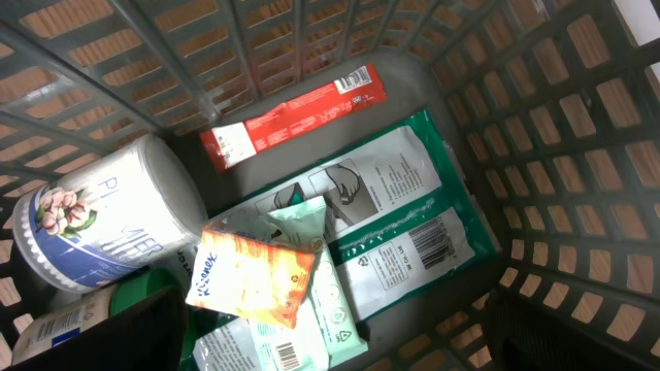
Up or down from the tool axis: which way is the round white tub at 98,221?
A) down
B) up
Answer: A
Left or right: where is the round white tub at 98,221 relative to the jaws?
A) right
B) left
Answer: B
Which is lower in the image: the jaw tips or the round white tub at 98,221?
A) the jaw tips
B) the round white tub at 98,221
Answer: A
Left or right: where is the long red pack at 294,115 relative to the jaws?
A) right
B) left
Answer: B
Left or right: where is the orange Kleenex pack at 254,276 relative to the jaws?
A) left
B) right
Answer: A
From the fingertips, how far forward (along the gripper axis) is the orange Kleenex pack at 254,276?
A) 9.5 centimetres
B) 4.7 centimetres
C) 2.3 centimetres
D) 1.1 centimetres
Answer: A
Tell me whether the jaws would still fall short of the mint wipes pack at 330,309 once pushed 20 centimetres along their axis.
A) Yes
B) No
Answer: B
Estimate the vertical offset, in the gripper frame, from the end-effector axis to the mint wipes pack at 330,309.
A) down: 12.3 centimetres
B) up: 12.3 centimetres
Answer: A
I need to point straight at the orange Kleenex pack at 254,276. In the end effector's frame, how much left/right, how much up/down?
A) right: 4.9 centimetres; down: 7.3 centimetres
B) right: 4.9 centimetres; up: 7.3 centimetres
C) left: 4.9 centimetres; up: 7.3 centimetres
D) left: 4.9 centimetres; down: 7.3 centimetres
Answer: D
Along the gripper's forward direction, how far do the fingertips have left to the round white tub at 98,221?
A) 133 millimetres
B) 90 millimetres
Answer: B
